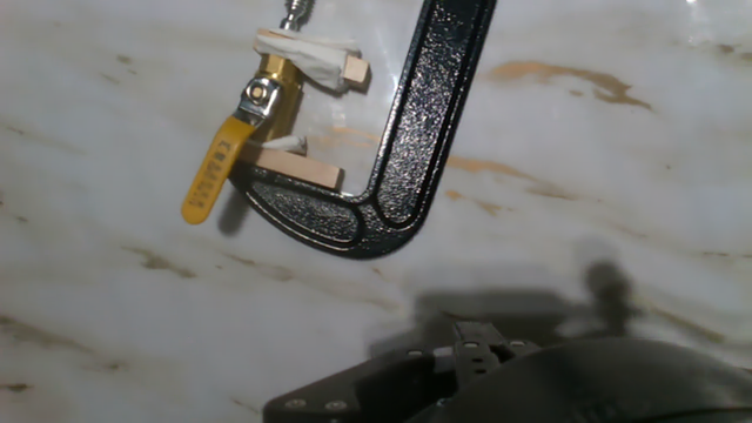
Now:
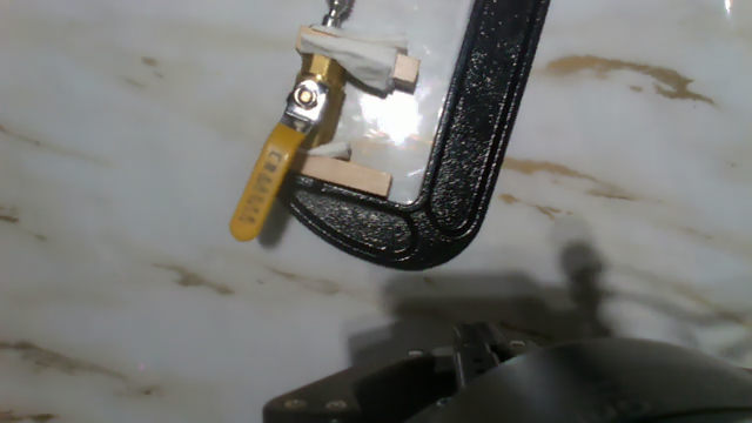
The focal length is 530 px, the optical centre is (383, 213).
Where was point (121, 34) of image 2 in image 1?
[100, 35]
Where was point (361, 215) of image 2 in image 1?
[312, 206]
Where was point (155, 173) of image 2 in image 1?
[126, 162]
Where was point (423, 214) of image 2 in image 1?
[370, 206]
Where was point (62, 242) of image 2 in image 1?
[41, 224]
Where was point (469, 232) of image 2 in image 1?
[413, 224]
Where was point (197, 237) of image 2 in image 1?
[163, 223]
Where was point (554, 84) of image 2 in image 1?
[498, 87]
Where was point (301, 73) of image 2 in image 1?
[258, 71]
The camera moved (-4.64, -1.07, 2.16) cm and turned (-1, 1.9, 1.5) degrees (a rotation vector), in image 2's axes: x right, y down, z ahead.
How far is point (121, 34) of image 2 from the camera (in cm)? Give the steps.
Match in image 1: (100, 35)
Lens distortion: small
With the camera's turn undone = (100, 35) rotated by (1, -1.9, -1.5) degrees = (70, 29)
Shift in x = 70 - 121 = -51 px
Pixels from centre = 70 - 383 = -313 px
Depth = (focal length × move right - pixels from centre × move ahead) / shift = (530 × (-4.64) - (-313) × 2.16) / (-51) = (-2459.2 - (-676.08)) / (-51) = -1783.12 / (-51) = 35.0 cm
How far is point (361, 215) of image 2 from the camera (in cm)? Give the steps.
Match in image 1: (312, 206)
Lens distortion: small
With the camera's turn undone = (312, 206) rotated by (1, -1.9, -1.5) degrees = (294, 199)
Shift in x = 294 - 361 = -67 px
Pixels from centre = 294 - 383 = -89 px
Depth = (focal length × move right - pixels from centre × move ahead) / shift = (530 × (-4.64) - (-89) × 2.16) / (-67) = (-2459.2 - (-192.24)) / (-67) = -2266.96 / (-67) = 33.8 cm
